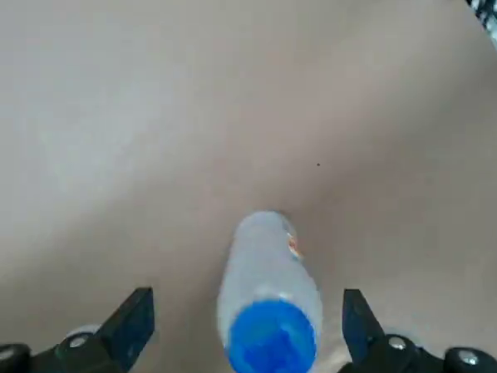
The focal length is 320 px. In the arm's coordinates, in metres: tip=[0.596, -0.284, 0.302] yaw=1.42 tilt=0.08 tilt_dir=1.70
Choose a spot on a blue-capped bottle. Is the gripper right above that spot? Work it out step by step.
Blue-capped bottle: pixel (270, 309)
Spot straight below the gripper: (248, 202)
Gap right in the image ≈ 0.013 m
Gap up in the image ≈ -0.031 m
Image right, in the arm's axes = (cos(yaw), sin(yaw)) = (cos(1.42), sin(1.42)) = (0.150, 0.989)
Image up, in the arm's axes = (-sin(yaw), cos(yaw)) = (-0.989, 0.150)
Move = gap right × image right + gap up × image up = 0.013 × (0.150, 0.989) + (-0.031) × (-0.989, 0.150) = (0.033, 0.008) m
New position = tip + move = (0.596, -0.284) + (0.033, 0.008) = (0.629, -0.276) m
Length of the move = √(0.033² + 0.008²) = 0.034 m
Lined up (within 0.02 m)? 0.034 ≥ 0.02, so no
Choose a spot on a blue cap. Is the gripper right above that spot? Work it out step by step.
Blue cap: pixel (270, 350)
Spot straight below the gripper: (248, 202)
Gap right in the image ≈ 0.011 m
Gap up in the image ≈ -0.046 m
Image right, in the arm's axes = (cos(yaw), sin(yaw)) = (cos(1.42), sin(1.42)) = (0.150, 0.989)
Image up, in the arm's axes = (-sin(yaw), cos(yaw)) = (-0.989, 0.150)
Move = gap right × image right + gap up × image up = 0.011 × (0.150, 0.989) + (-0.046) × (-0.989, 0.150) = (0.047, 0.004) m
New position = tip + move = (0.596, -0.284) + (0.047, 0.004) = (0.643, -0.280) m
Length of the move = √(0.047² + 0.004²) = 0.047 m
Lined up (within 0.02 m)? 0.047 ≥ 0.02, so no
